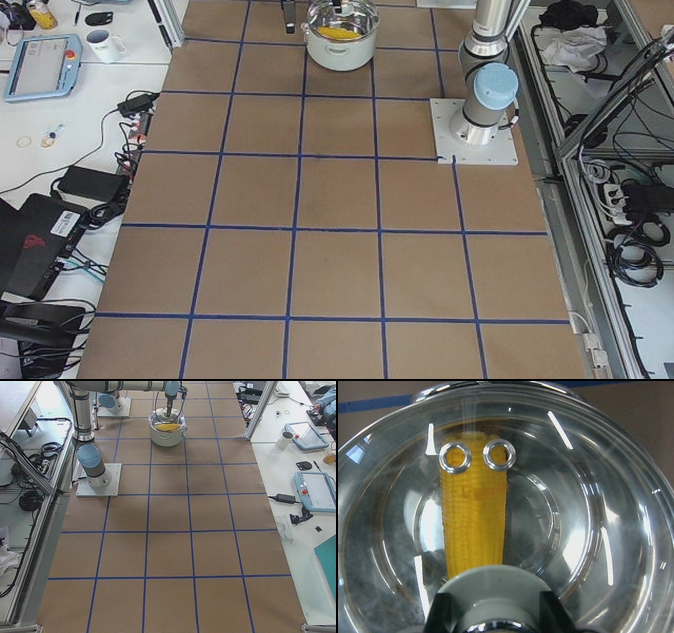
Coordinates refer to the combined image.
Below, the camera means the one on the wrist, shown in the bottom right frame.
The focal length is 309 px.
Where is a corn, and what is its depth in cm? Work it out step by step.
Pixel: (473, 528)
Endpoints: (442, 505), (505, 502)
Size in the image = sqrt((505 - 442)^2 + (505 - 502)^2) = 63 px
Physical size ≈ 4.7 cm
Distance from the camera = focal length * physical size / size in the image = 309 * 4.7 / 63 = 23.1 cm
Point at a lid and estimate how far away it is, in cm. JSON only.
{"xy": [577, 535], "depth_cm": 27.2}
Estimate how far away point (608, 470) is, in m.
0.207
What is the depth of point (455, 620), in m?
0.146
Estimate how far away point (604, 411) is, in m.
0.298
